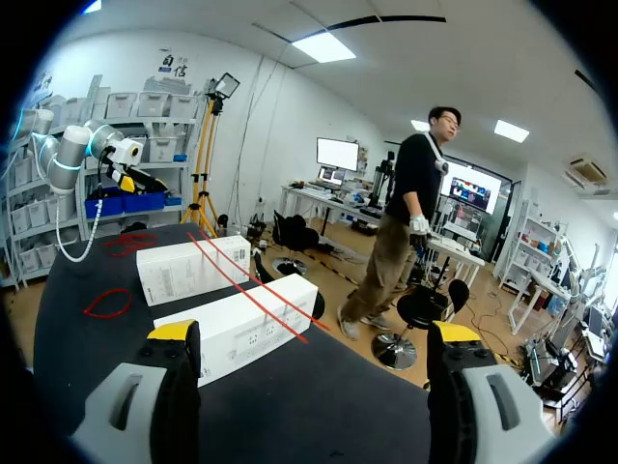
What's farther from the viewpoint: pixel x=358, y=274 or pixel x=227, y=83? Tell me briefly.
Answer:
Farther: pixel x=358, y=274
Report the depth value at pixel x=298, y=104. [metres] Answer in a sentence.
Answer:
I'd estimate 2.85 metres.
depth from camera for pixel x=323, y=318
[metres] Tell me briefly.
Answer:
Roughly 1.54 metres.
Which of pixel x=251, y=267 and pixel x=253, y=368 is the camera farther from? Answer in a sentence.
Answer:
Pixel x=251, y=267 is the farther one.
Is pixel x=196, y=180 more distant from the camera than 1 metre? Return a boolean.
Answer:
true
